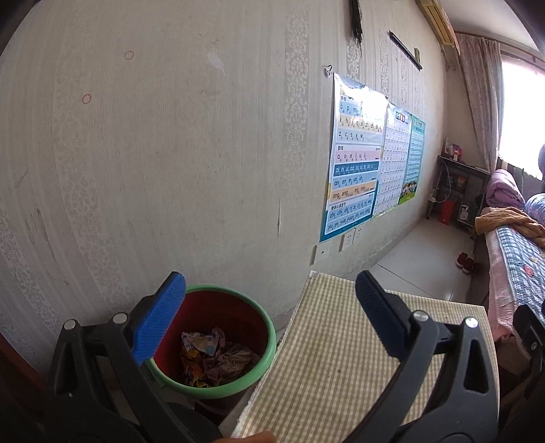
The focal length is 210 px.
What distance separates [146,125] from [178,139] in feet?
0.239

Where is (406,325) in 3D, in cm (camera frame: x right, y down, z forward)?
(5.4, 4.4, 6.2)

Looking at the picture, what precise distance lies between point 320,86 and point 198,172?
411mm

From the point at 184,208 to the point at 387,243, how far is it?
135.1 cm

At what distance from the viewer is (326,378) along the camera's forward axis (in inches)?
10.15

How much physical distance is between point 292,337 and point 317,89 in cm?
61.0

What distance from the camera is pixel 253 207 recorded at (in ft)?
1.734

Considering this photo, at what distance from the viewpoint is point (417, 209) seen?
1612mm

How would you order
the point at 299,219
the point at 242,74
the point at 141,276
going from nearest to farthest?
the point at 242,74 < the point at 141,276 < the point at 299,219

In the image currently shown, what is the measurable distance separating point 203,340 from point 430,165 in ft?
6.956

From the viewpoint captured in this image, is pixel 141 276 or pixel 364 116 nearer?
pixel 141 276

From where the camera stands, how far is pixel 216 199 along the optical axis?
0.460 metres

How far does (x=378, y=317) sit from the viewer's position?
0.260 ft

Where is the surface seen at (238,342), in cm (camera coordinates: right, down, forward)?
(-8.0, 31.7, 44.7)

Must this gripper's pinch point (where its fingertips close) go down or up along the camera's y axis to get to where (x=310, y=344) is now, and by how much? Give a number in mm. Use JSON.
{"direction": "down", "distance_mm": 204}

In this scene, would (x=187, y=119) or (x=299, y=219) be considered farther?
(x=299, y=219)

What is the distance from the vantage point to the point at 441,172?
173.1 cm

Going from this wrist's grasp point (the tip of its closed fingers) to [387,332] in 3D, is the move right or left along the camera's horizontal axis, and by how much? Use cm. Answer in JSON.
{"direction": "right", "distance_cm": 5.1}

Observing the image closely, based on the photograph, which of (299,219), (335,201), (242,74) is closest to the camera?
(242,74)

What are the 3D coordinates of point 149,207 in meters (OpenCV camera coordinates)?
(-0.245, -0.014, 0.373)

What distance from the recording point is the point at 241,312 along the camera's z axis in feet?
1.340

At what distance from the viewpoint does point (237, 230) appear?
0.524m

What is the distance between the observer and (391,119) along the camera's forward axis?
2.616 feet

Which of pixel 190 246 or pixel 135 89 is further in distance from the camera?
pixel 190 246

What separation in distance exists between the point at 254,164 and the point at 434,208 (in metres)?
2.401

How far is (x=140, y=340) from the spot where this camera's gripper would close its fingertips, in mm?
89

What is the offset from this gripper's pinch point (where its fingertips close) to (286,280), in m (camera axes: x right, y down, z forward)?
(0.056, 0.203, 0.596)
